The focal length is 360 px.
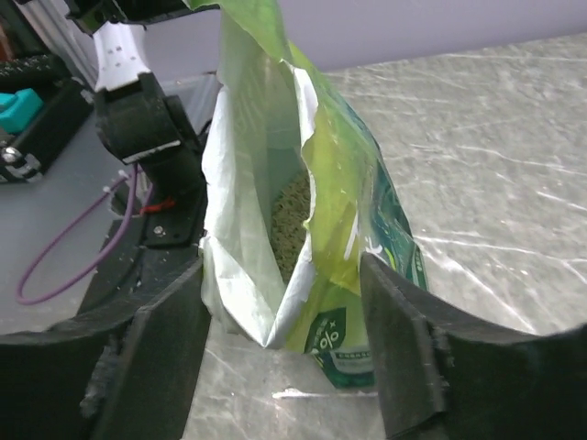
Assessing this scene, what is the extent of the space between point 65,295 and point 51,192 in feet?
0.670

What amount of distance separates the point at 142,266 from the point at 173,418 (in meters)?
0.329

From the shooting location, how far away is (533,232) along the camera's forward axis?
1.127ft

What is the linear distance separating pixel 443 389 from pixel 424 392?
0.011 m

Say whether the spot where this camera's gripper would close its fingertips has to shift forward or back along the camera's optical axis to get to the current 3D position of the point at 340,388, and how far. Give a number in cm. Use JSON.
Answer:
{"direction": "forward", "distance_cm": 13.6}

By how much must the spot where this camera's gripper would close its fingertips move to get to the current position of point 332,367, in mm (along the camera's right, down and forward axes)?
(29, 92, 116)

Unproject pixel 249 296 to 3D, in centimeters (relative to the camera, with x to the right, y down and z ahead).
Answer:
(-1.7, 2.6, 12.2)

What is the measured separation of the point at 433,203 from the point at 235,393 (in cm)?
27.0

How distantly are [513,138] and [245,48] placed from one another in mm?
387

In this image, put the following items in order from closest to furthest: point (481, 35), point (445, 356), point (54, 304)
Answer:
1. point (445, 356)
2. point (54, 304)
3. point (481, 35)

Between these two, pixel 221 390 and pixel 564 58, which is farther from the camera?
pixel 564 58

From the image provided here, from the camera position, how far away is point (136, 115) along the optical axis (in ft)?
1.168

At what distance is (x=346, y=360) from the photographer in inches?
9.93

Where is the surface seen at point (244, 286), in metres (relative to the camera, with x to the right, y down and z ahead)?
(-0.019, 0.024, 0.124)

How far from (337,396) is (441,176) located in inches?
10.33

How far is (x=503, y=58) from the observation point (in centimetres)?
53.7

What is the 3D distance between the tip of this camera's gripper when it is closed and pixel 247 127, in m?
0.064

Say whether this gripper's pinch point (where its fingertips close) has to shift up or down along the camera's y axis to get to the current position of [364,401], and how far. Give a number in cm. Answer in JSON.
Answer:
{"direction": "down", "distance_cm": 12.3}

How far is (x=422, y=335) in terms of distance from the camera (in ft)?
0.245

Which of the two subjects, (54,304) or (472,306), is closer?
(472,306)

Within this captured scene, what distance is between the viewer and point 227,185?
0.143m

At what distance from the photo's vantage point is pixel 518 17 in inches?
22.20

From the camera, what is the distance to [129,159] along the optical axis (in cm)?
38.0

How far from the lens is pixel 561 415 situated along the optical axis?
40 mm

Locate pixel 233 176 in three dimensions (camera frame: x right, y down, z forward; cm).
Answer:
(-2.7, -1.7, 14.7)

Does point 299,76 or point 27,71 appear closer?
point 299,76

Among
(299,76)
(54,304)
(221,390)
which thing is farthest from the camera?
(54,304)
